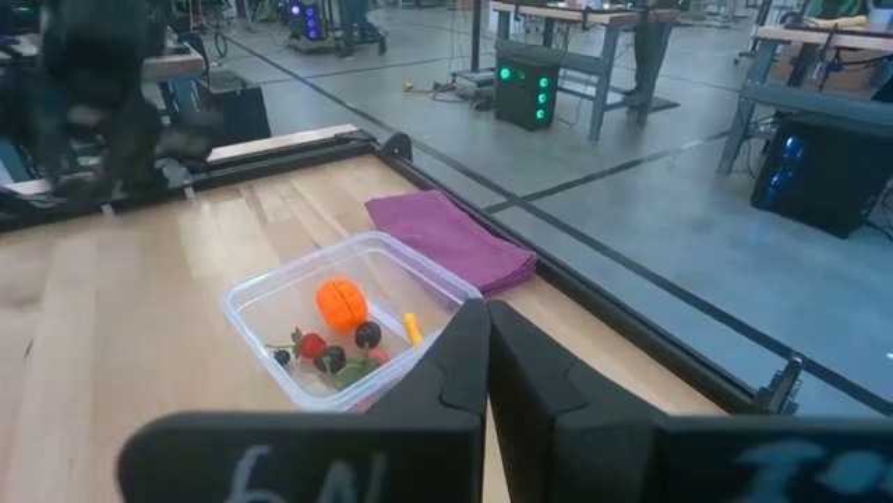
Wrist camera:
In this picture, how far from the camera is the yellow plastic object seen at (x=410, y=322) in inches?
17.0 in
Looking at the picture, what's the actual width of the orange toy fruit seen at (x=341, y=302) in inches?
1.5 in
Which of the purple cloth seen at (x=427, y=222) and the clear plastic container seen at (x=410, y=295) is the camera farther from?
the purple cloth
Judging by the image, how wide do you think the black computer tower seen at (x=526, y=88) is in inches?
18.8 in
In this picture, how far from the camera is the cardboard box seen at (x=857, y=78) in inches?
103.3 in
